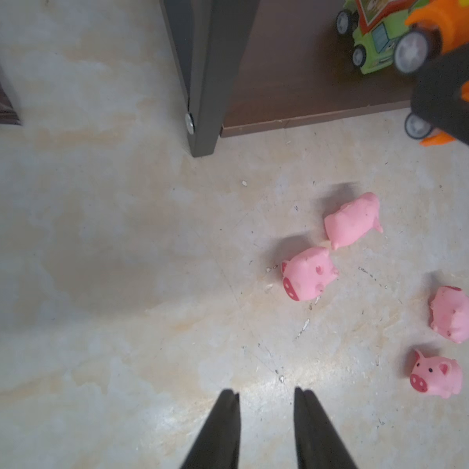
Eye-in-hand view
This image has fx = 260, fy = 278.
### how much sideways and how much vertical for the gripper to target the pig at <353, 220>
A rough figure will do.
71mm to the right / 15mm up

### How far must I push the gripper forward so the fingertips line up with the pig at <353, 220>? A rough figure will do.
116mm

